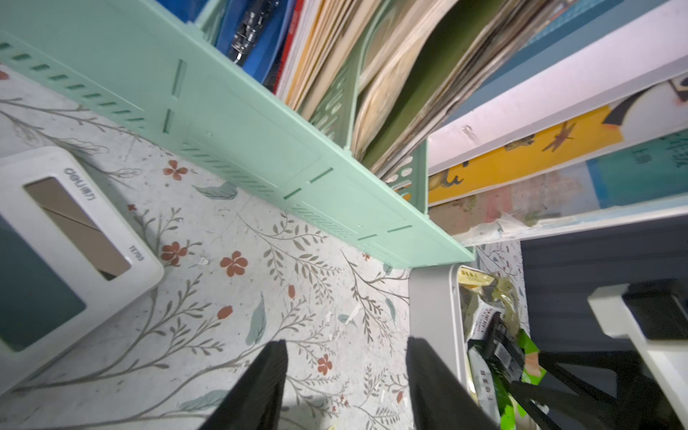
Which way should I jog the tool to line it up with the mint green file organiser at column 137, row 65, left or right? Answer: left
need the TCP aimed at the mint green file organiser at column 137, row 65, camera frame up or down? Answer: up
